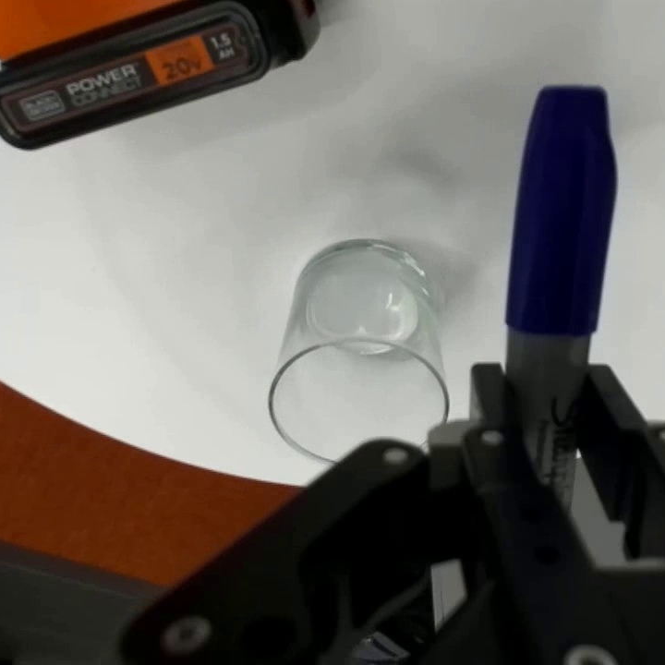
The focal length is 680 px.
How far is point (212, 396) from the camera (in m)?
0.414
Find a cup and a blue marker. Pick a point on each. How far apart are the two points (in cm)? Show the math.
Cup: pixel (359, 389), depth ≈ 36.2 cm
Blue marker: pixel (569, 163), depth ≈ 13.0 cm
Difference across the image ≈ 8.6 cm
Depth difference = 36.2 - 13.0 = 23.2 cm
Straight-line distance = √(difference across the image² + depth difference²) = √(8.6² + 23.2²) = 24.7 cm
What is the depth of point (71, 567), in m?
1.741
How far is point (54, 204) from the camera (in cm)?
33.2
